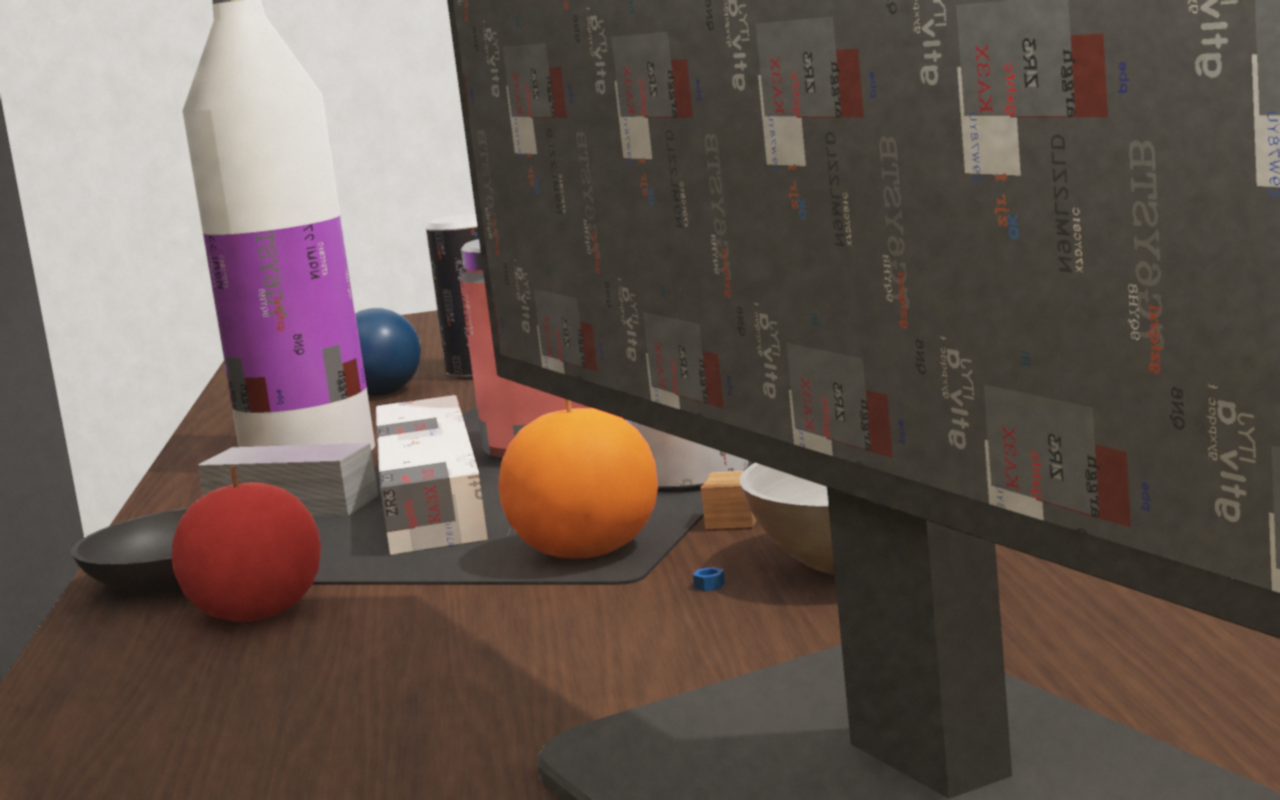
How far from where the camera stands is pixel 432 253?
134.1 cm

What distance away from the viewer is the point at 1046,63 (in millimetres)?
427

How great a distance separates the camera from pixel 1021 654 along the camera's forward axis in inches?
26.99

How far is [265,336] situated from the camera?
1.10 metres

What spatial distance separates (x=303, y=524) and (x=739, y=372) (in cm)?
30.6

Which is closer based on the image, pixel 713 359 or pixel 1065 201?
pixel 1065 201

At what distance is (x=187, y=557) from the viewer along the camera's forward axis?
80.9 cm

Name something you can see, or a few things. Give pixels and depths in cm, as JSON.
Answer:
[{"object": "block", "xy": [301, 473], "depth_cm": 99.9}, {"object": "nut", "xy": [709, 579], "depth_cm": 80.1}]

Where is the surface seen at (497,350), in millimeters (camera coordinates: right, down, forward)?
(-64, -22, 794)

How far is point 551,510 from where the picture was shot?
83.2cm

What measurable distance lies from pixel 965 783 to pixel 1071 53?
0.799 ft

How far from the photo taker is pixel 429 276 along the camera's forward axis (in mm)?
4215

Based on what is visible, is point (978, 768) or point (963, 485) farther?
point (978, 768)

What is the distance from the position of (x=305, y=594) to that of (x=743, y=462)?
10.06 inches

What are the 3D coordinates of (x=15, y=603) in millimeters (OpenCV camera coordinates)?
(-524, 171, 1473)

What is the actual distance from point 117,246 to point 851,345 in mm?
4193

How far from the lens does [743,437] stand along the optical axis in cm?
60.3
